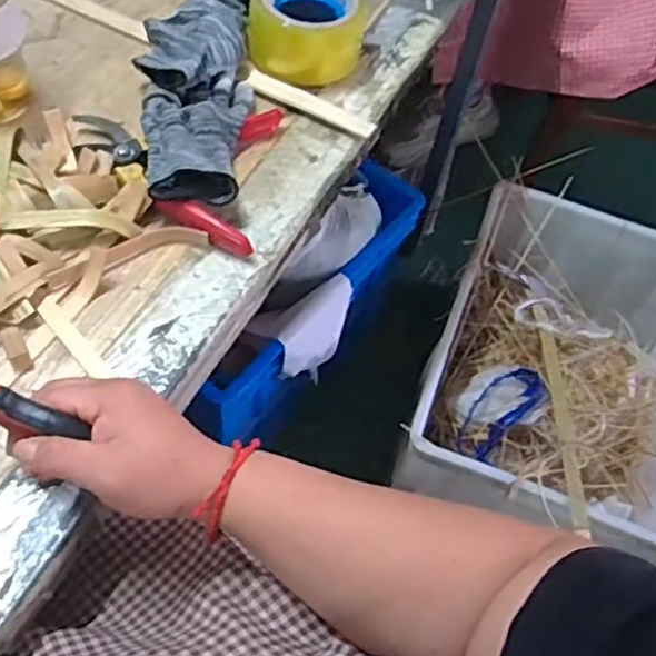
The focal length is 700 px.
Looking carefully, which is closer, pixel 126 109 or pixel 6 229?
pixel 6 229

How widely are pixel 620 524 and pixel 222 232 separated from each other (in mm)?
679

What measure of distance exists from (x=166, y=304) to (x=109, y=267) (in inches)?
2.09

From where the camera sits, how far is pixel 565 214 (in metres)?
1.180

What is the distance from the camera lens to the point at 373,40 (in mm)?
720

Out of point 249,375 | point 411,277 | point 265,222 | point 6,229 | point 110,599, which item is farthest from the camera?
point 411,277

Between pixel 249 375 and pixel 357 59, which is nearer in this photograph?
pixel 357 59

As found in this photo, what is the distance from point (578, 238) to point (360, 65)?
644 millimetres

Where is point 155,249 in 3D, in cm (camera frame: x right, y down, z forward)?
(-13.7, -5.9, 54.8)

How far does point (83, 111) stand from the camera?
0.629m

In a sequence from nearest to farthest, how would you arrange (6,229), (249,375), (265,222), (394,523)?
1. (394,523)
2. (6,229)
3. (265,222)
4. (249,375)

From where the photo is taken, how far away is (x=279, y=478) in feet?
1.337

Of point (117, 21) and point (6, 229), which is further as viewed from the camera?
point (117, 21)

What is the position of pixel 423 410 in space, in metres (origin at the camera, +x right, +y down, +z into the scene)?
(0.126, 0.118, 0.956)

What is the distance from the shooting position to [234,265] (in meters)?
0.553

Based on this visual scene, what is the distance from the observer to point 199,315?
0.523m

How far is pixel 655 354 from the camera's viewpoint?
1267 millimetres

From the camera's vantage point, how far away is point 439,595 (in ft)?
1.246

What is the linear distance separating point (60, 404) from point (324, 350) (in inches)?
25.08

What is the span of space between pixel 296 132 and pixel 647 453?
2.532 ft

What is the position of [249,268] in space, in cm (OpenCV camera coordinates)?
(-6.4, -4.4, 55.4)

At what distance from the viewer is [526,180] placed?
46.51 inches

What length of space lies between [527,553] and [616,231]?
3.018ft
